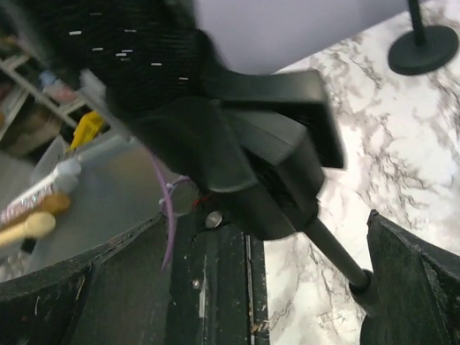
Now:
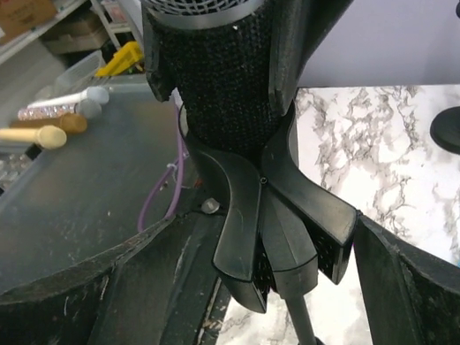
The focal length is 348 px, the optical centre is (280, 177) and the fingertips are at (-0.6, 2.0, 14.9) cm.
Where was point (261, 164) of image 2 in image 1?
[207, 91]
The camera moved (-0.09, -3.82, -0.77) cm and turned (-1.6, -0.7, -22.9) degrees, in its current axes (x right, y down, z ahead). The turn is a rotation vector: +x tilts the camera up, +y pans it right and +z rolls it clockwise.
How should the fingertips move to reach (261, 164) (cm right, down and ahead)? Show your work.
In image 1: (207, 91)
Lens distortion: small
Corrected for the turn = (207, 91) rotated by (1.6, 0.7, 22.9) degrees = (252, 60)
Shift in y = 60 - 164 = -104 px
Pixels from centre = 60 - 177 = -117 px
Depth = (focal length * move down - pixels from centre * move ahead) / shift = (348 * (-3.82) - (-117) * (-0.77)) / (-104) = (-1329.36 - 90.09) / (-104) = -1419.45 / (-104) = 13.6 cm
Right of the camera = (x - centre x) * depth / focal length = (261 - 280) * 13.6 / 348 = -0.7 cm
Down from the camera = (y - centre y) * depth / focal length = (164 - 177) * 13.6 / 348 = -0.5 cm
From the fingertips = (right, down, depth) - fingertips = (-0.7, -0.5, 13.6) - (-0.6, 2.0, 14.9) = (-0.1, -2.5, -1.3) cm
Would closing now pinch that exact spot? no
